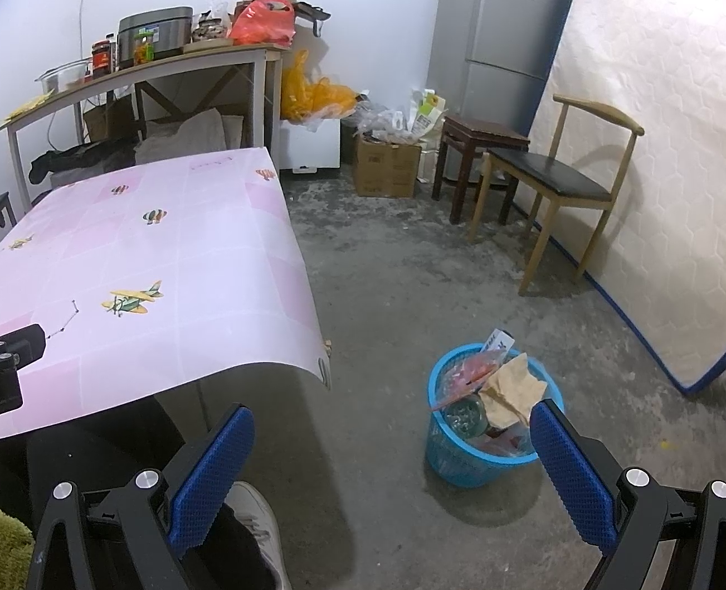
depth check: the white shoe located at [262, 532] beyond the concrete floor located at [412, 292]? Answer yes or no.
No.
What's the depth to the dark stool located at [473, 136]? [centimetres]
118.4
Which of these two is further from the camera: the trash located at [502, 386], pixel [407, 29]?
pixel [407, 29]
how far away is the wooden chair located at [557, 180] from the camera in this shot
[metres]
0.905
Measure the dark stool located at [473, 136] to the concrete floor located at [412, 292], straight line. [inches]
26.9
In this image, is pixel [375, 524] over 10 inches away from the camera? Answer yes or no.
Yes.
